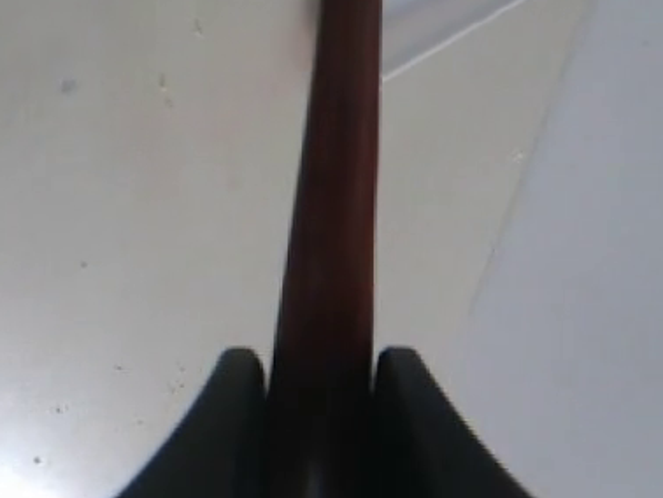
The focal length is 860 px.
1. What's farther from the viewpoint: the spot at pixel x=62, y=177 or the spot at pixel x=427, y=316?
The spot at pixel x=427, y=316
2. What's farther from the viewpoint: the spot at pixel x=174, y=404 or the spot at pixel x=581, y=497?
The spot at pixel x=581, y=497
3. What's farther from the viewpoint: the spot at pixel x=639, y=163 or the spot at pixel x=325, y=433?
The spot at pixel x=639, y=163
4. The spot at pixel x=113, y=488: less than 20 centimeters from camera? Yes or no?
No
